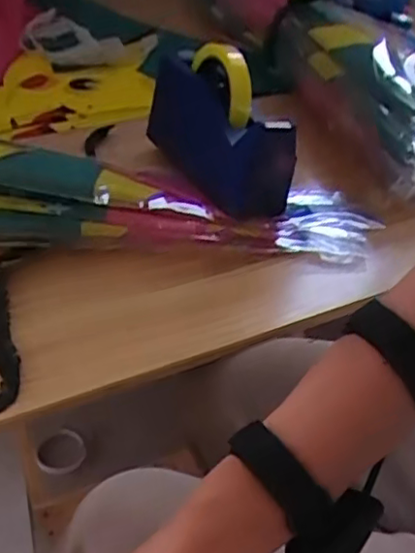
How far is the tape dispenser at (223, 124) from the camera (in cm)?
68.1
